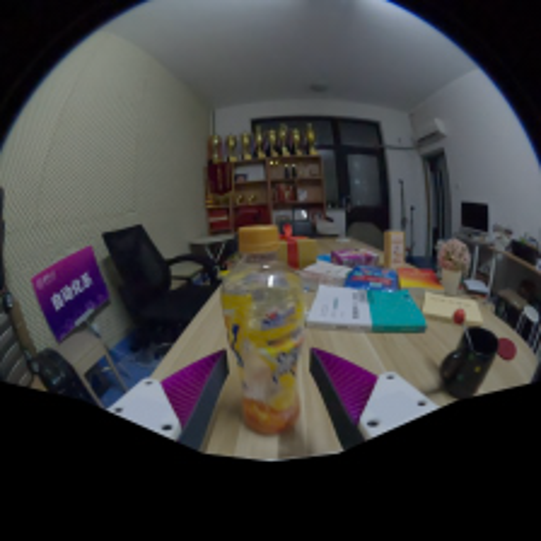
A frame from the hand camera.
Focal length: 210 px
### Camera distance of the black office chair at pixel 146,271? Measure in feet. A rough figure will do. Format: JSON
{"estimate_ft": 4}

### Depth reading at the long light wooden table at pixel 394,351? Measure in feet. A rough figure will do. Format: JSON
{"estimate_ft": 1}

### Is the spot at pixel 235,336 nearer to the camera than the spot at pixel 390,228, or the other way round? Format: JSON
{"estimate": "spot at pixel 235,336"}

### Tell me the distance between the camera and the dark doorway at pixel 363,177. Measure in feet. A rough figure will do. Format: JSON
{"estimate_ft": 9}

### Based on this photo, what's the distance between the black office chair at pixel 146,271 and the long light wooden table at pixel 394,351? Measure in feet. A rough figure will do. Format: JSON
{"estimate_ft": 4}

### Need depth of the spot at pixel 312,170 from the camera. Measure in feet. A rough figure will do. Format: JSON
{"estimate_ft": 9}

